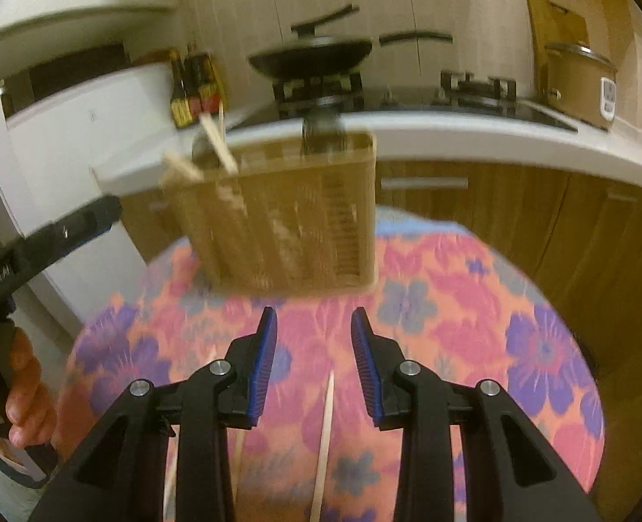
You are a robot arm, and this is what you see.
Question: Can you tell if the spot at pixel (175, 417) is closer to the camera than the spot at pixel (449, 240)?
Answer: yes

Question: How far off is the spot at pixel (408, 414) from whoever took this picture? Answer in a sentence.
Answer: Its depth is about 6.6 centimeters.

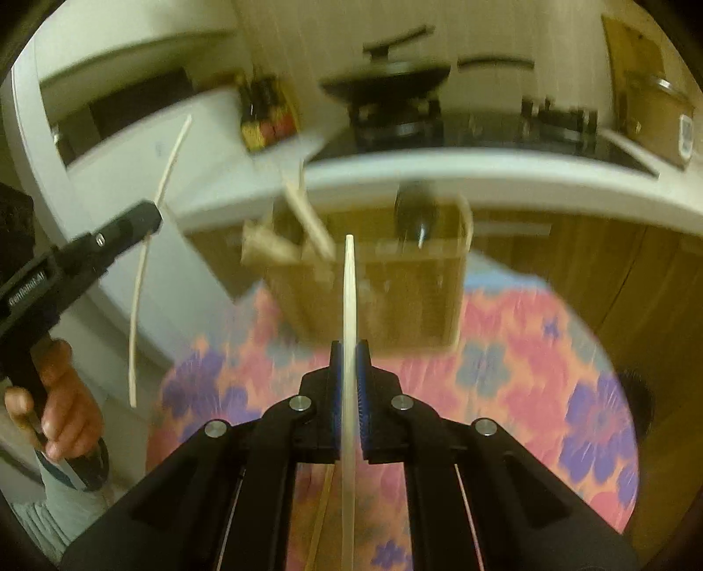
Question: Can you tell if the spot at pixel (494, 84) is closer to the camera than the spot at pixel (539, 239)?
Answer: no

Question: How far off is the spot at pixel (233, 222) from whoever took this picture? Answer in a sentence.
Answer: Its depth is about 50.0 centimeters.

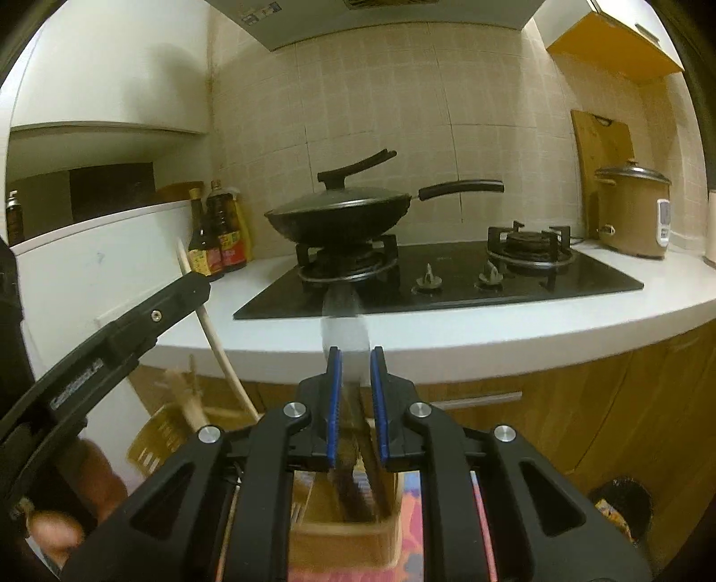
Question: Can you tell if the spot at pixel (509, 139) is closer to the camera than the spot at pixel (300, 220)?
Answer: no

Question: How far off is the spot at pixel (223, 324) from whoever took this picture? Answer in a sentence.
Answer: Its depth is about 40.5 centimeters.

